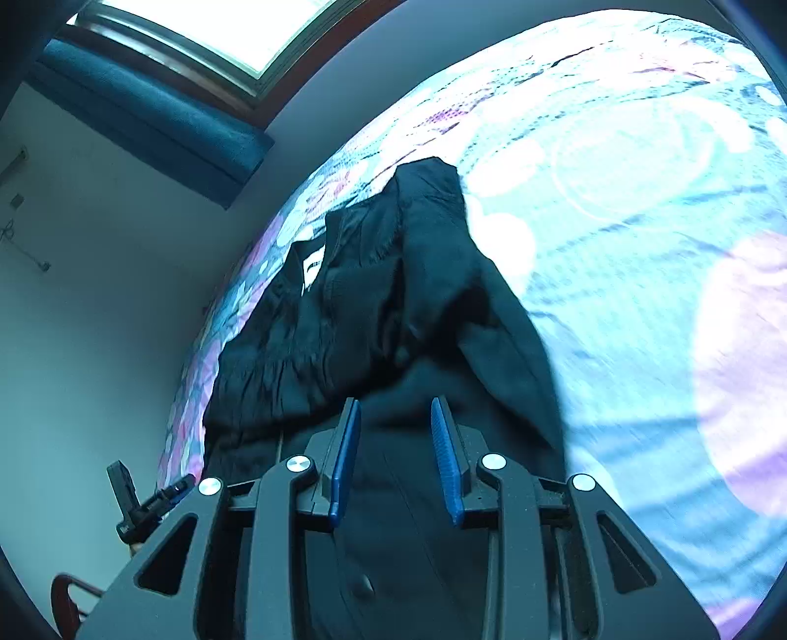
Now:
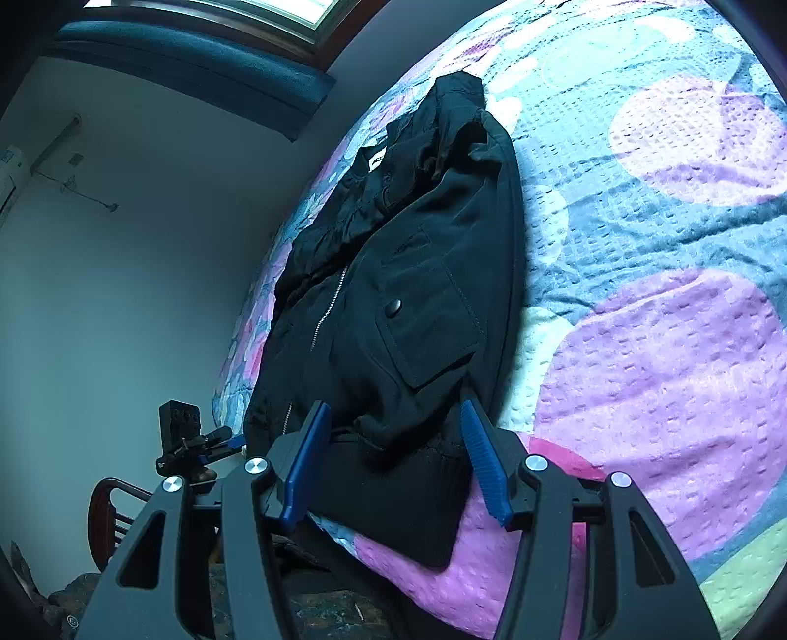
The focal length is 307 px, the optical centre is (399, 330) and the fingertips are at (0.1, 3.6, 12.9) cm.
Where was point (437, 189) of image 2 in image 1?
[406, 392]
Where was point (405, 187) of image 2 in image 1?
[354, 363]
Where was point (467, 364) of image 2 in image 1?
out of view
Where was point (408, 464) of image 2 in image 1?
out of view
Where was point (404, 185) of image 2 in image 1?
[353, 358]
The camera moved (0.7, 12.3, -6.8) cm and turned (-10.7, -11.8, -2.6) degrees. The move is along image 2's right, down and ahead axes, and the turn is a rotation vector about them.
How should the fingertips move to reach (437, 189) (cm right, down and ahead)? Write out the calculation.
Same point in image 1: (406, 392)
Lens distortion: too large to triangulate
Depth: about 23.5 cm
Right of the camera: about 3.2 cm
Down from the camera: about -11.8 cm
From the fingertips = (right, down, depth) - fingertips = (3.2, -11.8, 23.5) - (0.1, 3.6, 12.9) = (3.1, -15.4, 10.6) cm
Between the fingers? no
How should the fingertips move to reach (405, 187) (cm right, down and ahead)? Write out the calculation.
Same point in image 1: (354, 363)
Lens distortion: too large to triangulate
Depth: about 27.4 cm
Right of the camera: about 0.5 cm
Down from the camera: about -13.9 cm
From the fingertips = (right, down, depth) - fingertips = (0.5, -13.9, 27.4) - (0.1, 3.6, 12.9) = (0.4, -17.5, 14.5) cm
Between the fingers? no
